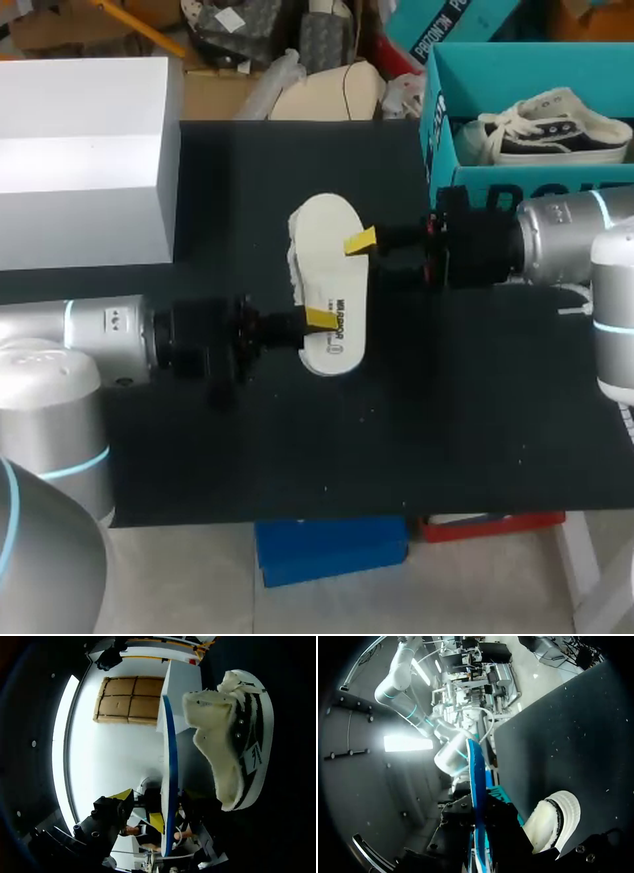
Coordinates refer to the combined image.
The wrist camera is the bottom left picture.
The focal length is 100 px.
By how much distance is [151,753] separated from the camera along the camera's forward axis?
1560mm

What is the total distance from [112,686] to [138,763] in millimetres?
1344

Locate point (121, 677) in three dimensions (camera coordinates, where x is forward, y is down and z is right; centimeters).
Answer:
(134.2, -127.5, -61.1)

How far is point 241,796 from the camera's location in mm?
98

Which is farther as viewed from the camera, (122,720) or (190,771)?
(122,720)

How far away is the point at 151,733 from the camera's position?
5.042ft

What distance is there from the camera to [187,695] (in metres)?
0.106

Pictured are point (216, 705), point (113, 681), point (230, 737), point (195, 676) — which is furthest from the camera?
point (113, 681)

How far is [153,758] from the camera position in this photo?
1568 millimetres

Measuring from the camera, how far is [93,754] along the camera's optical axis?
1.493 metres

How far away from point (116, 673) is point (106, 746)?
1.396 metres

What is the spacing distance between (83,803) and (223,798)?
228.5 cm

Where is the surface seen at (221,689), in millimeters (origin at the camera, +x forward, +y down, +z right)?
(105, -89, 88)

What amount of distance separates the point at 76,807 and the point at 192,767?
2.423 m

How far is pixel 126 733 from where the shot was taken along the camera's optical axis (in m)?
1.516

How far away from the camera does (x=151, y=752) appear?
1.559m

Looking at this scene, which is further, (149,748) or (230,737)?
(149,748)
